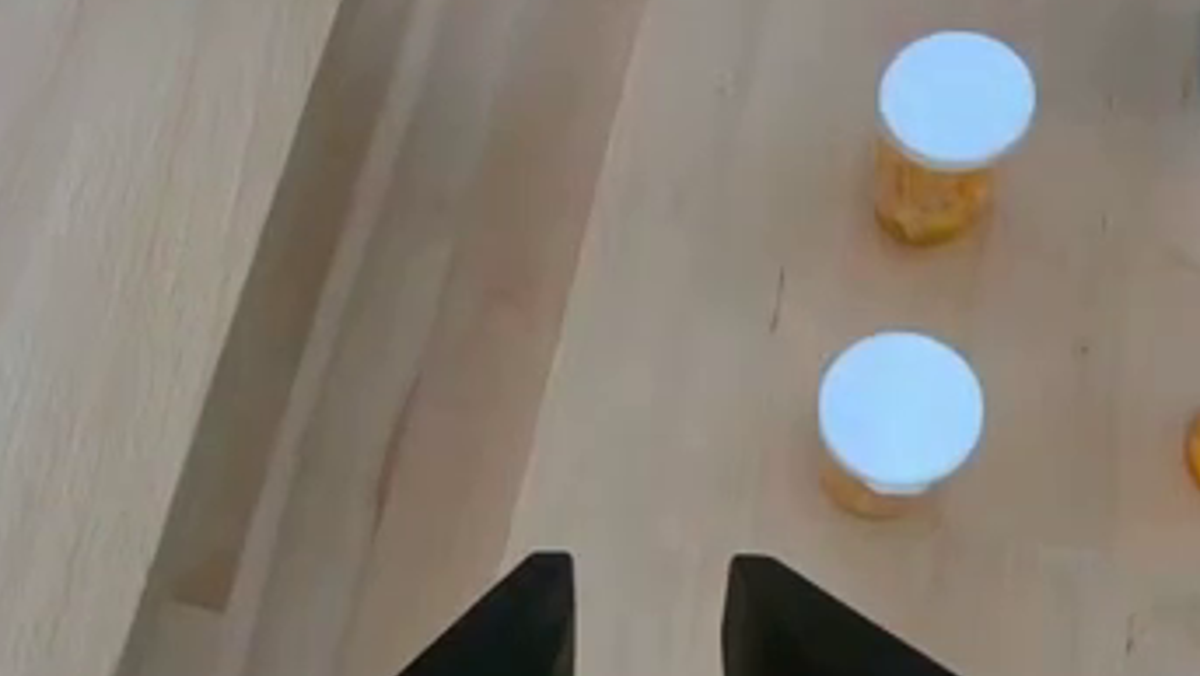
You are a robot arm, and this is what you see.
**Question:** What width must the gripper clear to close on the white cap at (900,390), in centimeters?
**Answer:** 4.4 cm

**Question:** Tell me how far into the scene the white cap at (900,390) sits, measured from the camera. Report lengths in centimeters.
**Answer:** 32.1 cm

